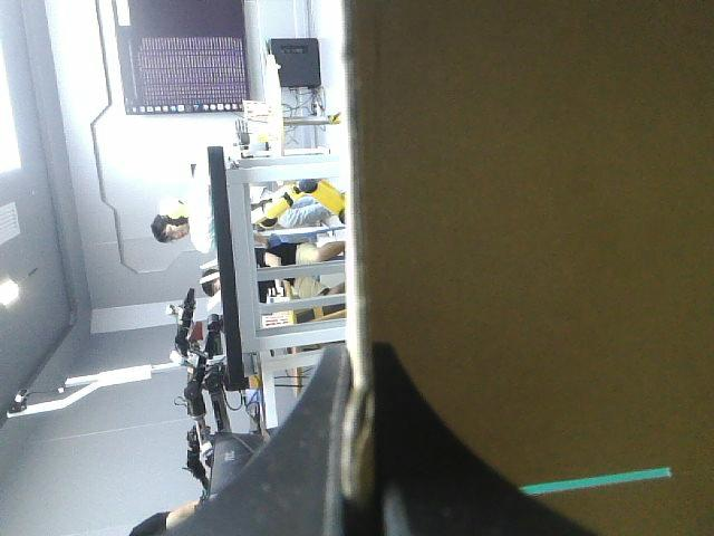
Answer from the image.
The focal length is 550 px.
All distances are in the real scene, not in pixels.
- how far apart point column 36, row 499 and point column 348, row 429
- roughly 4.16 m
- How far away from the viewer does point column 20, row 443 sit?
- Depth: 3.84 m.
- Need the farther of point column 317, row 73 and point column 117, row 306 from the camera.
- Probably point column 117, row 306.
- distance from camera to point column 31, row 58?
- 4.37 m from the camera.
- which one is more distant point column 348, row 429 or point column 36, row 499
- The more distant is point column 36, row 499.
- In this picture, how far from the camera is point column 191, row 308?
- The camera is 2.32 m from point column 191, row 308.
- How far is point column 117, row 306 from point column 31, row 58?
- Just about 2.23 m.
